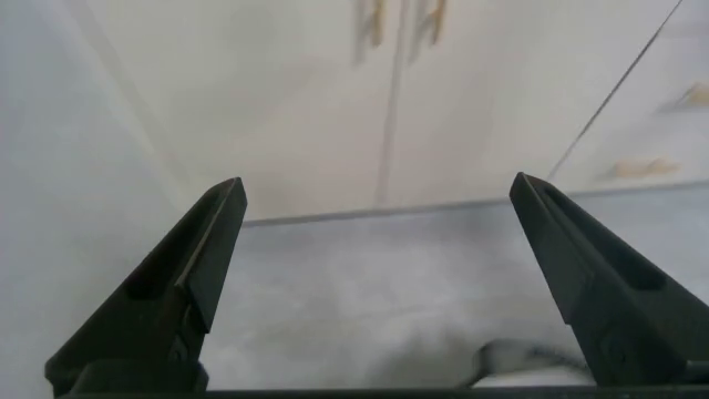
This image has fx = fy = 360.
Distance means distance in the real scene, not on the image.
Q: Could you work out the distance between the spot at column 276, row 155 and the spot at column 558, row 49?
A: The distance is about 483mm.
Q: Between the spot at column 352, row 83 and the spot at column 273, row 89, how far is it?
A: Best guess: 119mm.
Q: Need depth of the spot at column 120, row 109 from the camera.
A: Close to 528mm.
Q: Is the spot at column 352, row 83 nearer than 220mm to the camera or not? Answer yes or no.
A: no
